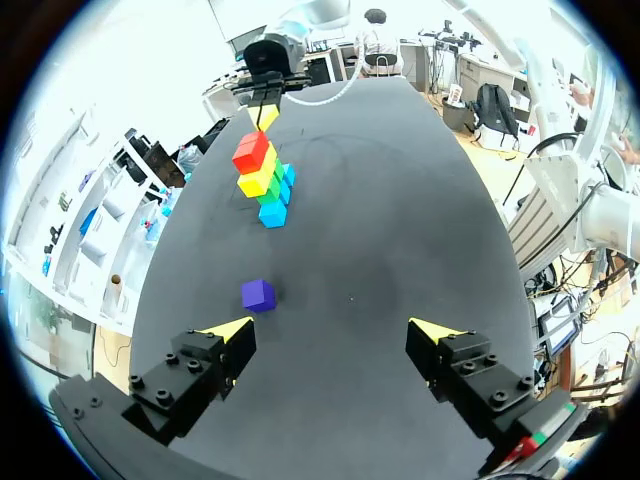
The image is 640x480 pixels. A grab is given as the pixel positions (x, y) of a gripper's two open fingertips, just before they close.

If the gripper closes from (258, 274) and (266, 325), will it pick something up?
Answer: Yes

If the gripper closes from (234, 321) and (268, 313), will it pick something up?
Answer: No

